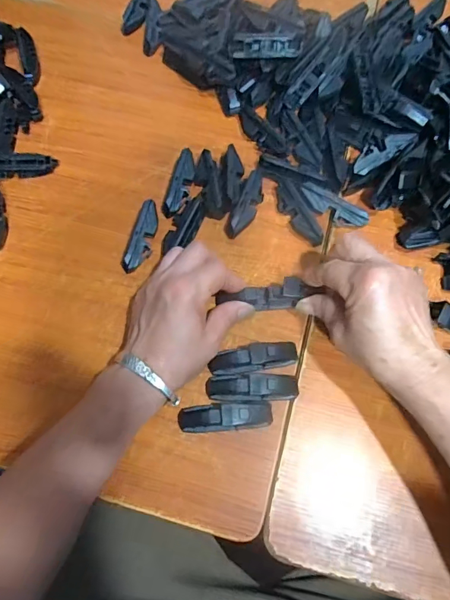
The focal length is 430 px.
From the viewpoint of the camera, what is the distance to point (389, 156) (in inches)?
16.71

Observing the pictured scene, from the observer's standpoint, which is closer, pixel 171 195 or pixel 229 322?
pixel 229 322

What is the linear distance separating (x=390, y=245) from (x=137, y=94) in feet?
1.081

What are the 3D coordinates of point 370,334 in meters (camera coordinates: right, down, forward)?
(0.104, 0.024, 0.308)

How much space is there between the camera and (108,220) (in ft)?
1.411

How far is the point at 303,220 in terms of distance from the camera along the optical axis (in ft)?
1.364

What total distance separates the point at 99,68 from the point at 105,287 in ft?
0.933

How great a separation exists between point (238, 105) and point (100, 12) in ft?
0.823

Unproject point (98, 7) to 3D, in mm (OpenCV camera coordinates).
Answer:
(-163, -379, 558)

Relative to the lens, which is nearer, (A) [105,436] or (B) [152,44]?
(A) [105,436]

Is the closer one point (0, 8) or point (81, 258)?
point (81, 258)

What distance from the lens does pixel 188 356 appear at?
1.101ft

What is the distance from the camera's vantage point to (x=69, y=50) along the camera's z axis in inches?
20.51

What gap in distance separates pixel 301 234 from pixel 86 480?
0.936ft

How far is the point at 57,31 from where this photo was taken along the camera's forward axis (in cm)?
53.3

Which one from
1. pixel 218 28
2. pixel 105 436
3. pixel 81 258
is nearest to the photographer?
pixel 105 436

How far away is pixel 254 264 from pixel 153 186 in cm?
13.6

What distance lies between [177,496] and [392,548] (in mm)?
171

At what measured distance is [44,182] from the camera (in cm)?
44.9

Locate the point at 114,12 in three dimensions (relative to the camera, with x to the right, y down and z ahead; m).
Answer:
(-0.142, -0.370, 0.554)

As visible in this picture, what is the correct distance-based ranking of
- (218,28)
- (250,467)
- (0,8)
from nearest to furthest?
(250,467) → (218,28) → (0,8)

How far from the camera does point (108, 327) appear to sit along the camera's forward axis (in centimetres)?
39.6

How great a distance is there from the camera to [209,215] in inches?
17.00
